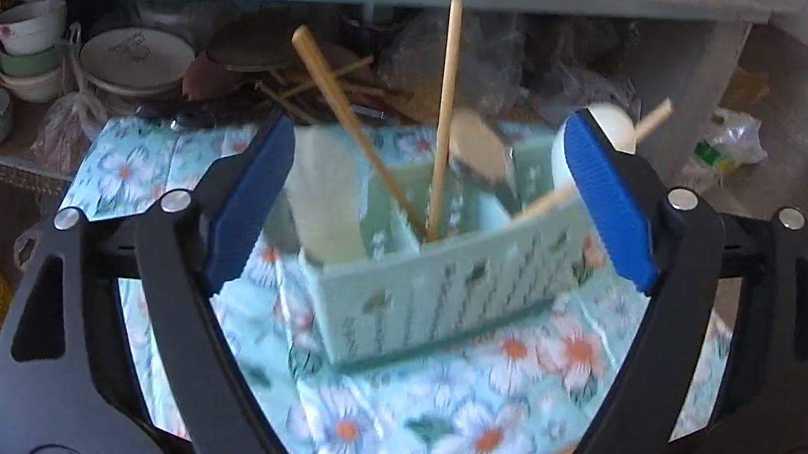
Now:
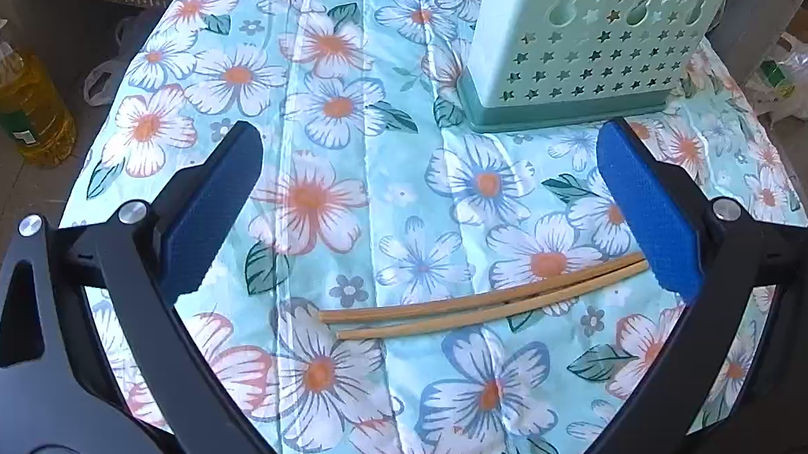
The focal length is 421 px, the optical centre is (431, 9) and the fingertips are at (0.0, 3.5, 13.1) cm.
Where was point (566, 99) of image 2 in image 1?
[423, 340]
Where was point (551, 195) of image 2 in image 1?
[412, 435]
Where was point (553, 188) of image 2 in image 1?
[414, 428]
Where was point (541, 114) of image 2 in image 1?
[401, 353]
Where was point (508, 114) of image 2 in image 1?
[363, 362]
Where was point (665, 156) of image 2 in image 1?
[546, 371]
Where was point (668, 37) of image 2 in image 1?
[529, 268]
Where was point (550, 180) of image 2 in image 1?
[411, 421]
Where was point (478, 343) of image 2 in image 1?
out of view
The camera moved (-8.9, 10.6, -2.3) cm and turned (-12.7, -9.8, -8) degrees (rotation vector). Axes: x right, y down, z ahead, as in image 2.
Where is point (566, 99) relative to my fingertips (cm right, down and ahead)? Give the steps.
In image 1: (423, 340)
Lens distortion: too large to triangulate
Depth by eye ≈ 28.6 cm
Right of the camera ≈ 9.7 cm
Down from the camera ≈ 6.5 cm
From the fingertips = (right, down, depth) - fingertips = (9.7, 6.5, 28.6) - (0.0, 3.5, 13.1) = (9.7, 3.0, 15.5) cm
If I closed now, would that point be between the fingertips? no
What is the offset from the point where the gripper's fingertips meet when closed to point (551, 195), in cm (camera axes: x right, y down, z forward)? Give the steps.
In image 1: (412, 435)
Lens distortion: too large to triangulate
Depth by eye ≈ 23.6 cm
Right of the camera ≈ 7.5 cm
Down from the camera ≈ 11.6 cm
From the fingertips = (right, down, depth) - fingertips = (7.5, 11.6, 23.6) - (0.0, 3.5, 13.1) = (7.5, 8.1, 10.5) cm
If I closed now, would that point be between the fingertips? no
